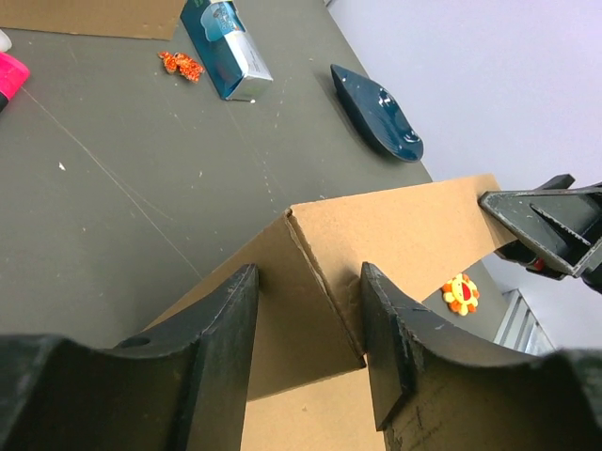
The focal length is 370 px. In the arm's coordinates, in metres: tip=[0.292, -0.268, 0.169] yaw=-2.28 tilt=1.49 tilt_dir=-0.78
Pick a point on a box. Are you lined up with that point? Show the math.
Box: at (237, 69)
Where the gripper would land, going straight down: (308, 273)
Error right in the image ~ 0.001 m
Error up in the image ~ 0.292 m
Image right, in the arm's axes = (cos(yaw), sin(yaw)) = (cos(-2.28), sin(-2.28)) = (-0.651, -0.759)
Image up, in the arm's axes = (-sin(yaw), cos(yaw)) = (0.759, -0.651)
Move = error right * image right + error up * image up = 0.001 * (-0.651, -0.759) + 0.292 * (0.759, -0.651) = (0.221, -0.191) m
Goal = tip + move = (0.292, -0.268) + (0.221, -0.191) = (0.513, -0.459) m
Distance to move = sqrt(0.221**2 + (-0.191)**2) = 0.292 m
Lined up (within 0.02 m)? 0.292 >= 0.02, so no
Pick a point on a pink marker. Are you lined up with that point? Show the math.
Pink marker: at (15, 77)
Where the gripper would land, going straight down: (308, 273)
Error right in the image ~ -0.151 m
Error up in the image ~ 0.164 m
Image right, in the arm's axes = (cos(yaw), sin(yaw)) = (cos(-2.28), sin(-2.28)) = (-0.651, -0.759)
Image up, in the arm's axes = (-sin(yaw), cos(yaw)) = (0.759, -0.651)
Move = error right * image right + error up * image up = -0.151 * (-0.651, -0.759) + 0.164 * (0.759, -0.651) = (0.223, 0.008) m
Goal = tip + move = (0.292, -0.268) + (0.223, 0.008) = (0.515, -0.260) m
Distance to move = sqrt(0.223**2 + 0.008**2) = 0.223 m
Lined up (within 0.02 m)? 0.223 >= 0.02, so no
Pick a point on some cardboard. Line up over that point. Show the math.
Cardboard: at (101, 18)
Where the gripper would land, going straight down: (308, 273)
Error right in the image ~ -0.126 m
Error up in the image ~ 0.267 m
Image right, in the arm's axes = (cos(yaw), sin(yaw)) = (cos(-2.28), sin(-2.28)) = (-0.651, -0.759)
Image up, in the arm's axes = (-sin(yaw), cos(yaw)) = (0.759, -0.651)
Move = error right * image right + error up * image up = -0.126 * (-0.651, -0.759) + 0.267 * (0.759, -0.651) = (0.285, -0.078) m
Goal = tip + move = (0.292, -0.268) + (0.285, -0.078) = (0.577, -0.346) m
Distance to move = sqrt(0.285**2 + (-0.078)**2) = 0.295 m
Lined up before the move (within 0.02 m)? 0.295 >= 0.02, so no
